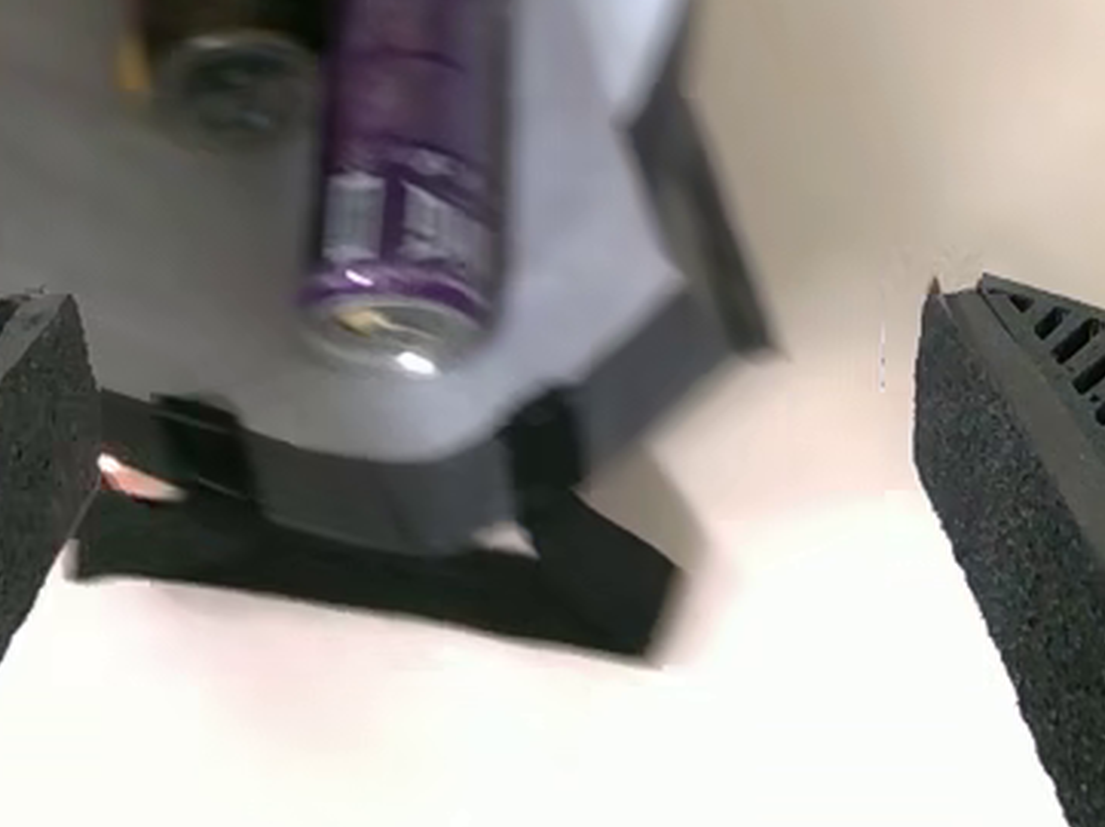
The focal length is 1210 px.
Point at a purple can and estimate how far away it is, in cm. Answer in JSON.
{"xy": [402, 283], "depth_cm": 34.7}
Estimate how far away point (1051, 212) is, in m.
0.39
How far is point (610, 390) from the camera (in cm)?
33.6
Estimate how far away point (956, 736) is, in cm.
32.6
